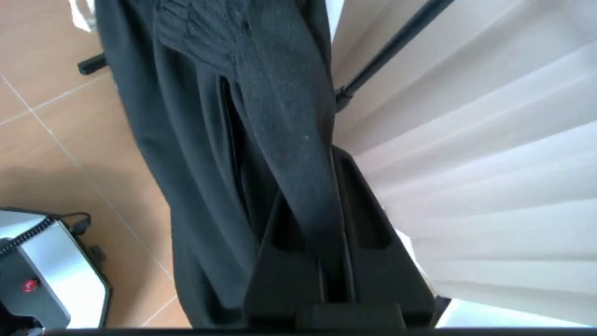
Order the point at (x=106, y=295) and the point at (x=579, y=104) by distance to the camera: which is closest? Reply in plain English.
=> Looking at the point at (x=106, y=295) and the point at (x=579, y=104), what sits nearer the lens is the point at (x=579, y=104).
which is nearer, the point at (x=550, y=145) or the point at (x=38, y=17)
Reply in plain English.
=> The nearer to the camera, of the point at (x=550, y=145) and the point at (x=38, y=17), is the point at (x=550, y=145).
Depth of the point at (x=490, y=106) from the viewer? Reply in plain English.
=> The distance between the lens and the point at (x=490, y=106) is 70.6 centimeters.
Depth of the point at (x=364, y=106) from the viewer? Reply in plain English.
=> The distance between the lens and the point at (x=364, y=106) is 104.4 centimeters.
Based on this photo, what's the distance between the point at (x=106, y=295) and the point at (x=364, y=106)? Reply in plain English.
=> A string stretched from the point at (x=106, y=295) to the point at (x=364, y=106) would measure 94.6 centimeters.
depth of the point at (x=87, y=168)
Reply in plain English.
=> The depth of the point at (x=87, y=168) is 105.4 centimeters.
